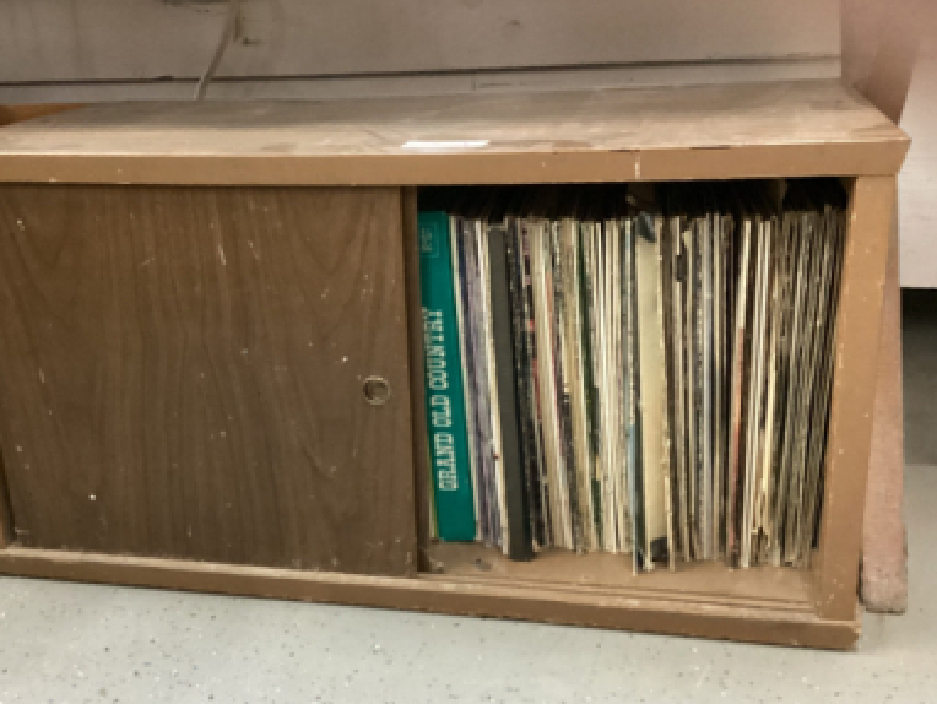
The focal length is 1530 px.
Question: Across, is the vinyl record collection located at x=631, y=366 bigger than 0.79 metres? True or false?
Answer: False.

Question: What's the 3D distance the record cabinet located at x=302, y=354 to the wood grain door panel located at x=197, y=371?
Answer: 0.11 metres.

